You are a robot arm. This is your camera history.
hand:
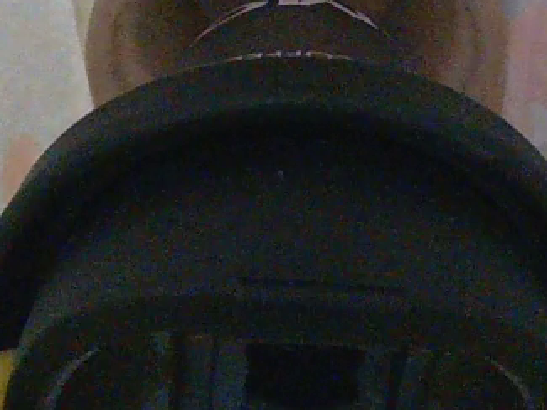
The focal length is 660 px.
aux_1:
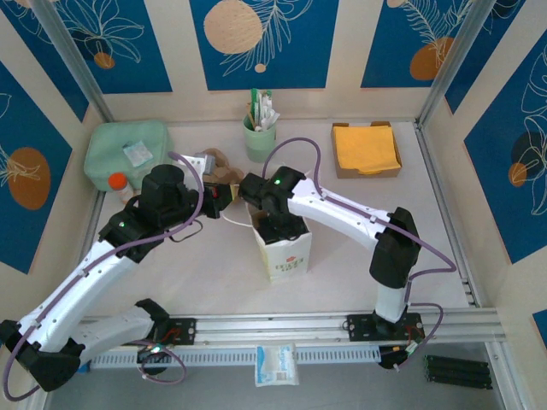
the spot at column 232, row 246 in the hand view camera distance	6.6 cm
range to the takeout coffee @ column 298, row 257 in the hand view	6.4 cm
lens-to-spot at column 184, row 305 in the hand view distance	6.3 cm
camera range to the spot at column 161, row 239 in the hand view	6.9 cm
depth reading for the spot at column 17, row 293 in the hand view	8.7 cm
